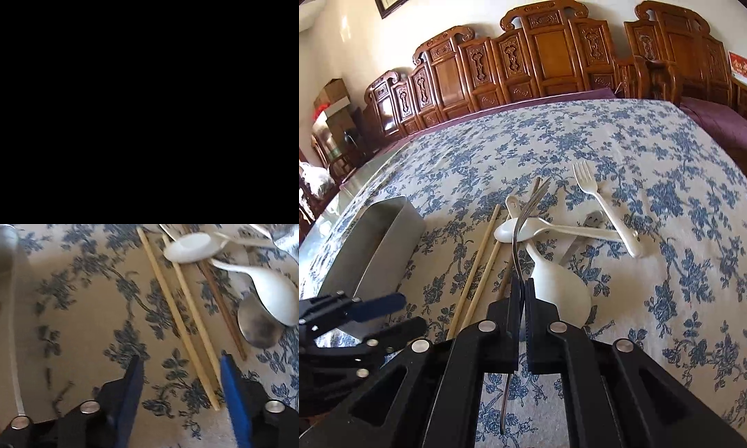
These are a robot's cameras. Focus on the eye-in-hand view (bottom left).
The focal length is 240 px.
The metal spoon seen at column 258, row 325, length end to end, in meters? 0.045m
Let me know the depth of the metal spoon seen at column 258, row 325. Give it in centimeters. 19.0cm
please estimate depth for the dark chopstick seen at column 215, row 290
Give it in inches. 8.3in
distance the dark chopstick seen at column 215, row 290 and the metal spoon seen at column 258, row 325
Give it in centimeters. 4.9cm
